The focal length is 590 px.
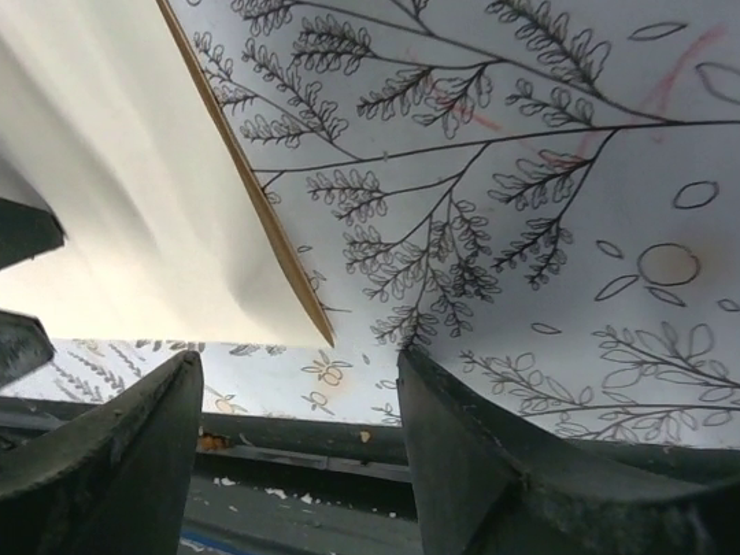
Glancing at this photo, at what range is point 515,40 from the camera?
0.096 metres

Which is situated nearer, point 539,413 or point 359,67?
point 359,67

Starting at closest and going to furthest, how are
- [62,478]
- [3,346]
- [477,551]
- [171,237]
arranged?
[62,478], [477,551], [3,346], [171,237]

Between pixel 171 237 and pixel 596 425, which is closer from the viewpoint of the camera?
pixel 596 425

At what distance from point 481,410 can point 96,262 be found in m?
0.152

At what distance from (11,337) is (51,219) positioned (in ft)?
0.232

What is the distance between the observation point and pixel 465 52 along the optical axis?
100mm

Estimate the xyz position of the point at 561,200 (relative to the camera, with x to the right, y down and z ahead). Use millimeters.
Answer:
(33, -13, 109)

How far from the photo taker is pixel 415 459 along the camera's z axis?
13.1cm

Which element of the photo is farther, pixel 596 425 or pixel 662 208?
pixel 596 425

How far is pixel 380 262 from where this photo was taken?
0.137 meters

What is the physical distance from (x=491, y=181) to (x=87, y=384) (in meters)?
0.238

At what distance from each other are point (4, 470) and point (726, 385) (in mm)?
121

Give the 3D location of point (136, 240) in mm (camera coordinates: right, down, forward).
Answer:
(-73, -12, 179)

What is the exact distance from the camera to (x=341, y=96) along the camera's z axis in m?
0.115

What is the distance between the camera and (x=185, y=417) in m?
0.123

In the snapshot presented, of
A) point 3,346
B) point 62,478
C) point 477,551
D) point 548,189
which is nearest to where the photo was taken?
point 62,478

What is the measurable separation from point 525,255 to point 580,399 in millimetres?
38

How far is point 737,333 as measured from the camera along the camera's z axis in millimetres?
109

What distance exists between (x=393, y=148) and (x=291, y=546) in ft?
0.697

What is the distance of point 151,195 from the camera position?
0.161 metres

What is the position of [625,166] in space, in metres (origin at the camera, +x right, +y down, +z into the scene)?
(0.041, -0.018, 0.100)

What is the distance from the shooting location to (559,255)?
115 mm
